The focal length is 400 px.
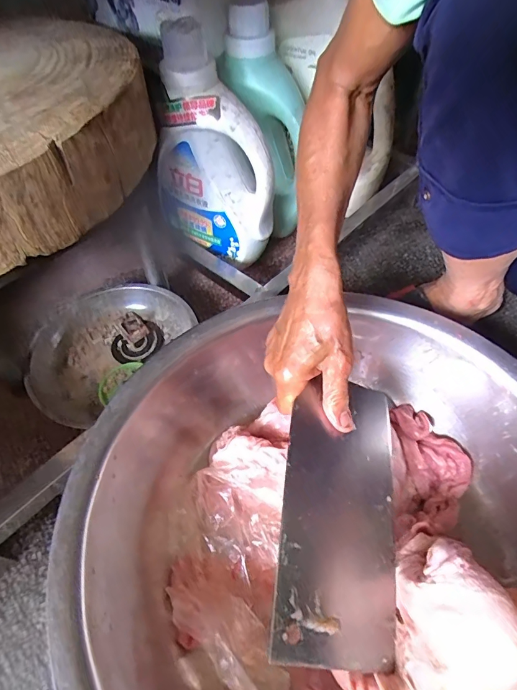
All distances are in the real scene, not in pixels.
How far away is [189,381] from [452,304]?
0.311 meters

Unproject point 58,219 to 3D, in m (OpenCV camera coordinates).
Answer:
(-0.173, -0.109, 0.349)

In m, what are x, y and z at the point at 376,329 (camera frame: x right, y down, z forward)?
(0.132, -0.017, 0.450)

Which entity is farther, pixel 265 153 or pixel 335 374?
pixel 265 153

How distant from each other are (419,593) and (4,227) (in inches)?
16.19

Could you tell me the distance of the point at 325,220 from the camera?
0.342 meters

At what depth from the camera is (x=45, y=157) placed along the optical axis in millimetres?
309

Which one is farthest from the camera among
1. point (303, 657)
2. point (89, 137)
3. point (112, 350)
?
point (112, 350)

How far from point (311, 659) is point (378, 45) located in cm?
41.9

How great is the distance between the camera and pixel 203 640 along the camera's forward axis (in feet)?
1.005

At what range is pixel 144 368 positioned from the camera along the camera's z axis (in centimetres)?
38.6

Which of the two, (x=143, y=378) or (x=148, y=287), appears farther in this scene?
(x=148, y=287)

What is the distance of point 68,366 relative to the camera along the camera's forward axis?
21.20 inches

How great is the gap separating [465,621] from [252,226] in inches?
18.17

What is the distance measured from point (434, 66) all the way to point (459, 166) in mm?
62

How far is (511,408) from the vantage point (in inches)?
15.13

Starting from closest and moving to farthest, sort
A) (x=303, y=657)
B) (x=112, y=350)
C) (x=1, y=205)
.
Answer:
1. (x=303, y=657)
2. (x=1, y=205)
3. (x=112, y=350)

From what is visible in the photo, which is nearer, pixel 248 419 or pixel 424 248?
pixel 248 419

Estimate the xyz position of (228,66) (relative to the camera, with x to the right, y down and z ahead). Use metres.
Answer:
(-0.036, -0.339, 0.489)

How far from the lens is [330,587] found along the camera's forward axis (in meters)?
0.333

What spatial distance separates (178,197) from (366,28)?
12.99 inches

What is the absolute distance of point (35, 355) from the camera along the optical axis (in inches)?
20.35

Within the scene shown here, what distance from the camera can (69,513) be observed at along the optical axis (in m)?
0.312
